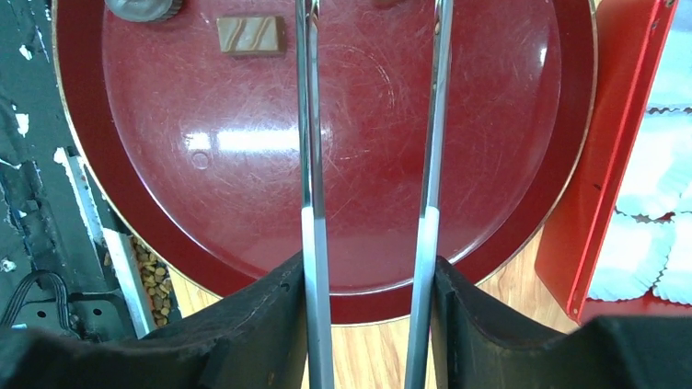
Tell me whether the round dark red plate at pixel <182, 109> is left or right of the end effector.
left
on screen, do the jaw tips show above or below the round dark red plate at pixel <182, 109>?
Below
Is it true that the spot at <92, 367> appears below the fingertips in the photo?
Yes
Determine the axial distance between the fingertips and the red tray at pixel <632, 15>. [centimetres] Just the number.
12.6
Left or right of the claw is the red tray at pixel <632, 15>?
right
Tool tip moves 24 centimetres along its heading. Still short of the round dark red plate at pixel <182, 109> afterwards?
No
